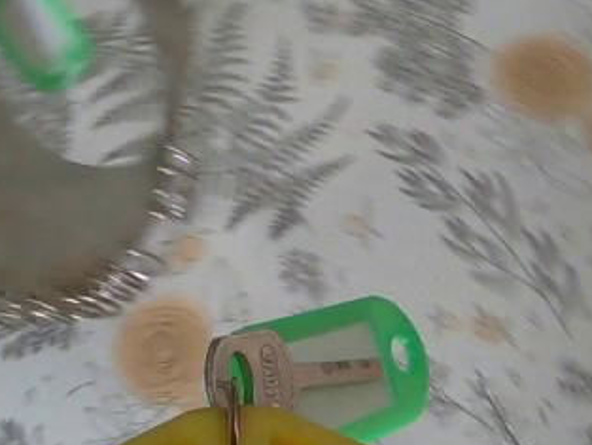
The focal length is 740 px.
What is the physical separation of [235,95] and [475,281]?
0.423ft

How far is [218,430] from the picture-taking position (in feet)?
0.276

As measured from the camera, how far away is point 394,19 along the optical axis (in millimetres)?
336

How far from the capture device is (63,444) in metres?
0.281

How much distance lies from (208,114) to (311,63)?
5.2 centimetres

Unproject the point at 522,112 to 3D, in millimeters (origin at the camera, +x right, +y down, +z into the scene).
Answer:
(94, -46, 315)

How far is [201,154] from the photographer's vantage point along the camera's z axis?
32.0 cm

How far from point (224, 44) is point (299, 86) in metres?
0.043

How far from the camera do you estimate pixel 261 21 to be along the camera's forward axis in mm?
342

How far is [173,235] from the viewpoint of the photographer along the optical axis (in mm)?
308

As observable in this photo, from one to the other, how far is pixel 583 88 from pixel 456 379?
134 millimetres

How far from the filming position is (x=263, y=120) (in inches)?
12.72

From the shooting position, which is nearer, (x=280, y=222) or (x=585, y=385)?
(x=585, y=385)

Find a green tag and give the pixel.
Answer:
[33, 23]

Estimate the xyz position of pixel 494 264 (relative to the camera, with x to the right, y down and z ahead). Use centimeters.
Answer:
(7.5, 1.5, 29.4)

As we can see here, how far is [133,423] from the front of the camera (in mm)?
283

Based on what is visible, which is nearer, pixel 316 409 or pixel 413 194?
pixel 316 409

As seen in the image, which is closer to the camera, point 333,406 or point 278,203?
point 333,406

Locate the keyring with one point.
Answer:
[19, 250]
